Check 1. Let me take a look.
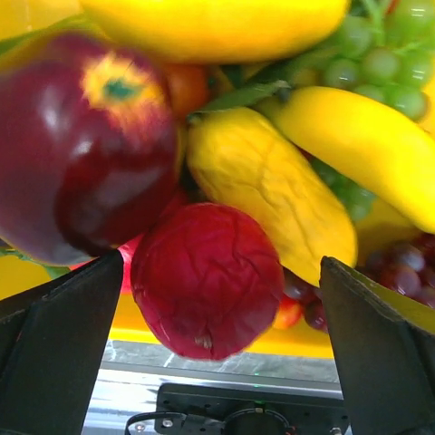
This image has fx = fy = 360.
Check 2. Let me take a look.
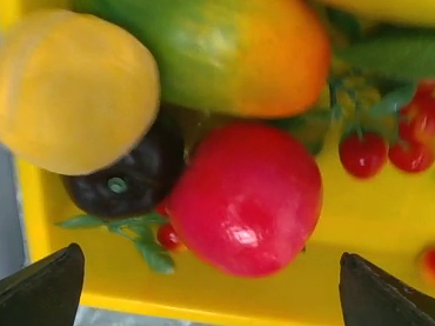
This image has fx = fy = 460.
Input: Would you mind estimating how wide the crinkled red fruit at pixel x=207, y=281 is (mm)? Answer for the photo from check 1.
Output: 61
